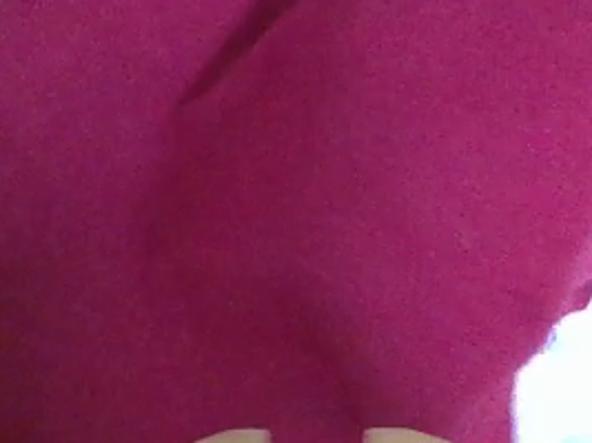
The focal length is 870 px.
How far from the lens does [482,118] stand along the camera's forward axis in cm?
18.6

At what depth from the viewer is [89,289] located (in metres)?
0.195

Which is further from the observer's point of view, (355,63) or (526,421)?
(526,421)

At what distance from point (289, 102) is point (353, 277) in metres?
0.043

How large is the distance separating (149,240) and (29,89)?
0.045m

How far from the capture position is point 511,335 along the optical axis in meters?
0.184

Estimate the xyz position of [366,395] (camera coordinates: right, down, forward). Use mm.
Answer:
(14, 35, 179)

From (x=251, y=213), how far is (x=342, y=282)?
1.03 inches

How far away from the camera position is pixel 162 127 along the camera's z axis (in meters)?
0.201

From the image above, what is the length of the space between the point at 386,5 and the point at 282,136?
0.124 ft

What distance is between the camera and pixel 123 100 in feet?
0.655

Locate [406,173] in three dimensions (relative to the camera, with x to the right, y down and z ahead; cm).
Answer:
(2.4, -1.0, 18.5)

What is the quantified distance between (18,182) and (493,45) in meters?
0.111

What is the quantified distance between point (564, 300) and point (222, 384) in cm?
7.7

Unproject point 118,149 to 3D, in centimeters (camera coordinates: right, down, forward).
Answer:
(-4.1, -1.7, 20.0)

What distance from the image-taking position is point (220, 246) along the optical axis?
19.2cm

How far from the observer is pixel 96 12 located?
0.200 m

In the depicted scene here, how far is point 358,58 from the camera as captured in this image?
0.191m

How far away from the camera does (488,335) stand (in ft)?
0.598

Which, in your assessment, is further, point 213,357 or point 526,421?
point 526,421
